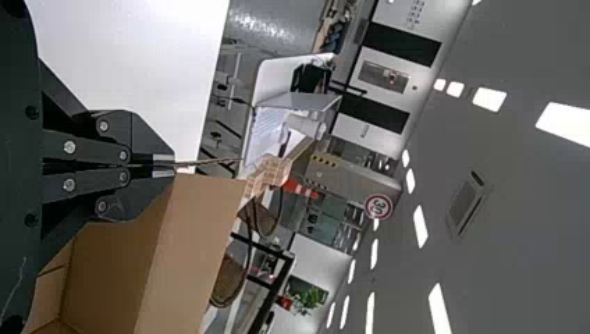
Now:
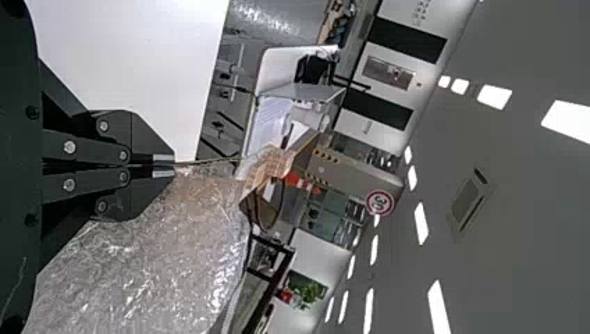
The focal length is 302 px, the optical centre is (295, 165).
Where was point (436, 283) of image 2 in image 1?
[436, 286]
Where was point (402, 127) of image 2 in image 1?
[399, 130]
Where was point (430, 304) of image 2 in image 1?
[431, 306]
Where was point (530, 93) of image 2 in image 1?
[526, 95]
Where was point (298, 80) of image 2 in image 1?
[294, 89]
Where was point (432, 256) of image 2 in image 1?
[432, 259]
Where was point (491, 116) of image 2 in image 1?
[488, 118]
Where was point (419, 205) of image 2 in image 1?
[418, 208]
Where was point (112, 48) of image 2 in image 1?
[113, 74]
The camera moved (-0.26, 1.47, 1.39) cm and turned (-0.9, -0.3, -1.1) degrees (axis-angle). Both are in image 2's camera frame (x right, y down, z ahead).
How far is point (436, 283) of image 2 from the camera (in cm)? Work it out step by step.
Same point in image 1: (436, 286)
Lens distortion: small
Without the rotation = (436, 286) rotated by (0.9, 0.3, 1.1) degrees = (435, 283)
Shift in x = 435 - 436 = -1 px, too small to triangulate
Depth by eye ≈ 391.6 cm
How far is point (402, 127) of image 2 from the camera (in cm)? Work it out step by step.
Same point in image 1: (399, 130)
Lens distortion: small
Without the rotation = (399, 130) rotated by (0.9, 0.3, 1.1) degrees = (402, 127)
Shift in x = 402 - 402 = 0 px, too small to triangulate
Depth by eye ≈ 1039.7 cm
